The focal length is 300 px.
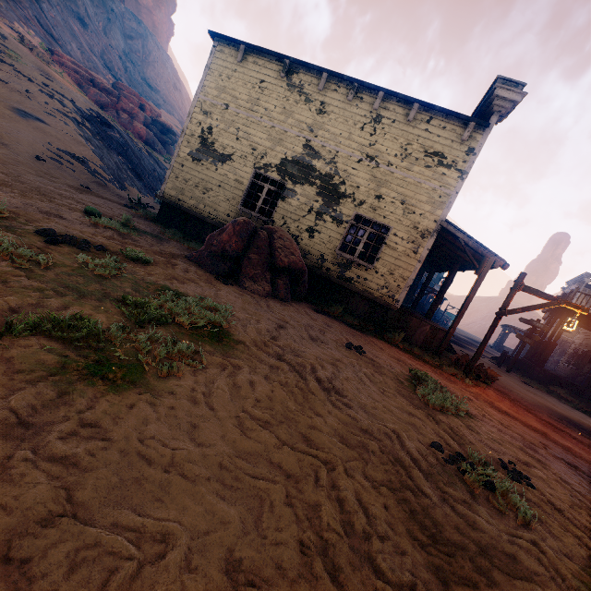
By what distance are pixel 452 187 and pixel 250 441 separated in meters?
10.00

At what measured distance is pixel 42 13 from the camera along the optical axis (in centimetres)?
3122

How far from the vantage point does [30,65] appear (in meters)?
19.2

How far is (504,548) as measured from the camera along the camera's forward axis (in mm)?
2338

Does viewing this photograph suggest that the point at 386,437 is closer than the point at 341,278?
Yes

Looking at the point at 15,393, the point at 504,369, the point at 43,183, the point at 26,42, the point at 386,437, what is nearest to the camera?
the point at 15,393

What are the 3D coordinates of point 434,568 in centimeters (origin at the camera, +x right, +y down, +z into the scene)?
(89, 174, 189)

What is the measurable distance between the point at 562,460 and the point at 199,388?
6636mm

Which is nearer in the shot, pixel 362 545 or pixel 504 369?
pixel 362 545

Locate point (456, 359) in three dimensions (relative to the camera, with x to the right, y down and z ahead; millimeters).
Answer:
(5355, 2133, 9820)

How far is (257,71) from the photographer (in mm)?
10570

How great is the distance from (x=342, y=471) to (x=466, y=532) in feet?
3.57

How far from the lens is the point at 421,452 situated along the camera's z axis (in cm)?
324

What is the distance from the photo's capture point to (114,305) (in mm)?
3422

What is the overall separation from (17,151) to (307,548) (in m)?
15.1

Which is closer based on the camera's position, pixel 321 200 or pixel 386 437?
pixel 386 437

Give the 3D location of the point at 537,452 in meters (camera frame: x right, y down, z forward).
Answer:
(4.22, 2.72, 5.14)

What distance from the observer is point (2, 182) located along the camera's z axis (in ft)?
22.1

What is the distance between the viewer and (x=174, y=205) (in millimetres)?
11516

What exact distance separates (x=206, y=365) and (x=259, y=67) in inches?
457

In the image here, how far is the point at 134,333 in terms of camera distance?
2961mm

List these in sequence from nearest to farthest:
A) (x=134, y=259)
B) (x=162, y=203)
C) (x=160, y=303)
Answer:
(x=160, y=303)
(x=134, y=259)
(x=162, y=203)

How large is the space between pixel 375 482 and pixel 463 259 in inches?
432
